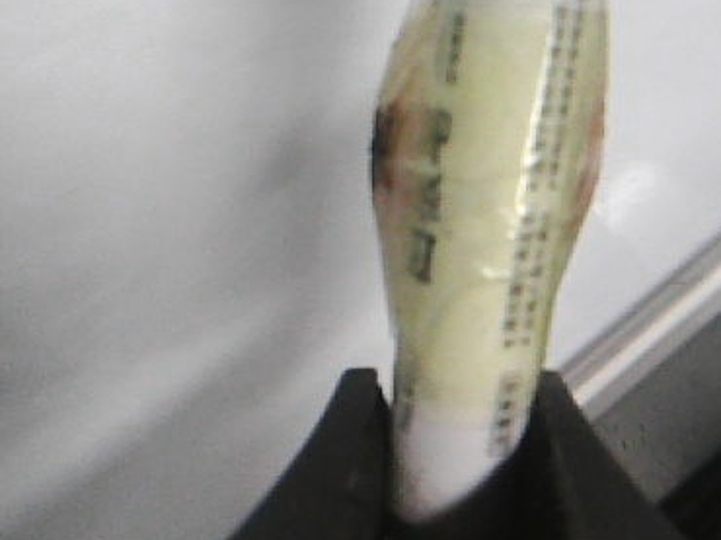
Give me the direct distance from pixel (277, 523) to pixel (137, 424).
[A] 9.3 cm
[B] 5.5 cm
A

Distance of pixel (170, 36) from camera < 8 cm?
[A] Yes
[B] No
B

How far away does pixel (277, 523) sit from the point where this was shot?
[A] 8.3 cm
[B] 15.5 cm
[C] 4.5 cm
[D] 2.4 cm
A

